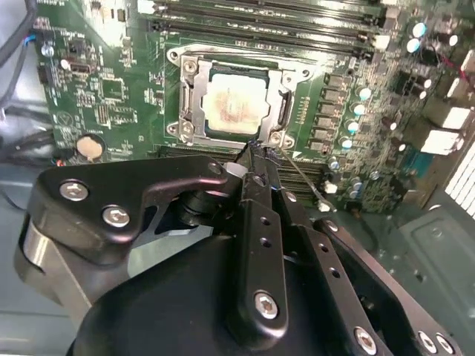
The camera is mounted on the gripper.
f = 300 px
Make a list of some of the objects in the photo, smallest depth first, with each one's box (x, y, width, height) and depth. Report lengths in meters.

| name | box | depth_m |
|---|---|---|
| black memory slot | [154, 19, 219, 40] | 0.192 |
| black memory slot | [162, 3, 207, 37] | 0.192 |
| metal CPU socket bracket | [167, 44, 150, 105] | 0.201 |
| green motherboard | [35, 0, 440, 212] | 0.210 |
| silver cylindrical capacitor | [338, 136, 15, 13] | 0.231 |
| black cable | [358, 217, 21, 37] | 0.238 |
| silver cylindrical capacitor | [328, 156, 12, 15] | 0.242 |
| black cable | [4, 105, 48, 19] | 0.243 |
| silver cylindrical capacitor | [350, 177, 13, 14] | 0.252 |
| black cable | [0, 156, 55, 12] | 0.264 |

